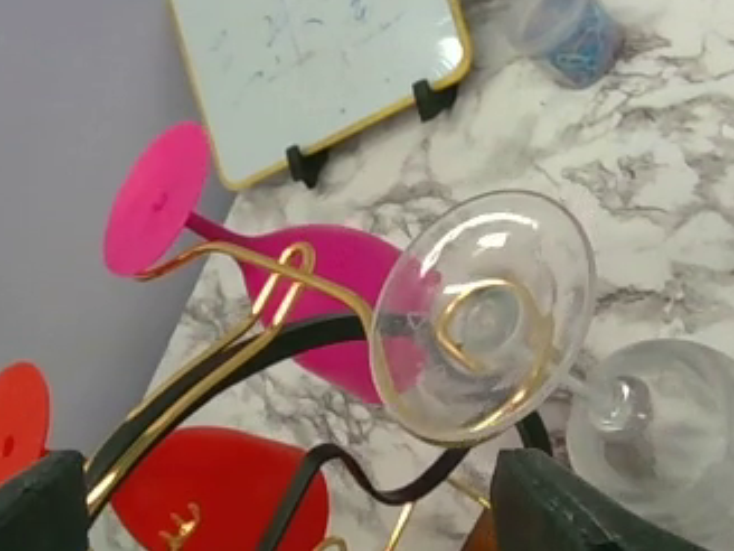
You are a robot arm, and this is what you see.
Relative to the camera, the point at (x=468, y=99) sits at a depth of seventy centimetres.
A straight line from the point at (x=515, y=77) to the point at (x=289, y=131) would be twenty-two centimetres long.
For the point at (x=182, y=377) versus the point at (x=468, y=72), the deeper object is the point at (x=468, y=72).
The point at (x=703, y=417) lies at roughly twenty-nine centimetres from the camera.
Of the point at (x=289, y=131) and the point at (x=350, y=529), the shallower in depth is the point at (x=350, y=529).
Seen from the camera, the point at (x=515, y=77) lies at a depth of sixty-six centimetres.
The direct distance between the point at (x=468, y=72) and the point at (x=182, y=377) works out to forty-seven centimetres.
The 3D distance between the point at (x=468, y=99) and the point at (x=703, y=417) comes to forty-four centimetres.
